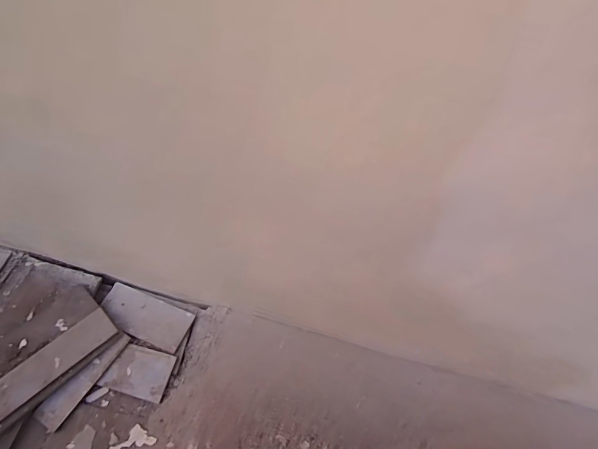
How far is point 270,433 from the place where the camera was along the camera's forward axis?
0.708 m

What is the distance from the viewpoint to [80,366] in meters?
0.749

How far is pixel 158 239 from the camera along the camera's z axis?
2.242 feet

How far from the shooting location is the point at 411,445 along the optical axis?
717mm

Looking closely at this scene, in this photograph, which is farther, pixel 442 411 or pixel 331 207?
pixel 442 411

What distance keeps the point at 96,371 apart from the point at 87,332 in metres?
0.077

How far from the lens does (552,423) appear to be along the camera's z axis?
70.7 centimetres

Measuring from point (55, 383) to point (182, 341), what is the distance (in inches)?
9.37

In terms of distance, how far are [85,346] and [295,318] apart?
41.4 centimetres

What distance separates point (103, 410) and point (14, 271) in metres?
0.381

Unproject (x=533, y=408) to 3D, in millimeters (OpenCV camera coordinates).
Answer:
(426, 334, 728)

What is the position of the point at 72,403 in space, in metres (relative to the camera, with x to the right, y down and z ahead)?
(-0.426, 0.335, 0.727)

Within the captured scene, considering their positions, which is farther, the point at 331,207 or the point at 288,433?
the point at 288,433

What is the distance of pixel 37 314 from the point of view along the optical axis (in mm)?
792

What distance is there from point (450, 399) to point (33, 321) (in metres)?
0.839

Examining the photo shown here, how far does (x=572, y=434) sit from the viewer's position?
2.280ft

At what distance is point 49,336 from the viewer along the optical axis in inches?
30.13

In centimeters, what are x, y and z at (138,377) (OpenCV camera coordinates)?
(-31.3, 29.8, 75.8)

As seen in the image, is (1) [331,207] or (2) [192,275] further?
(2) [192,275]

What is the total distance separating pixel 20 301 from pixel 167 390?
37.9 cm

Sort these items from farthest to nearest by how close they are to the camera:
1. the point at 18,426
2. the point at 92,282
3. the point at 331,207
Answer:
the point at 92,282
the point at 18,426
the point at 331,207

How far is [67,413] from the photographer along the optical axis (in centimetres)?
72.4

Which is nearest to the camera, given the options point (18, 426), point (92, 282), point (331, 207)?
point (331, 207)
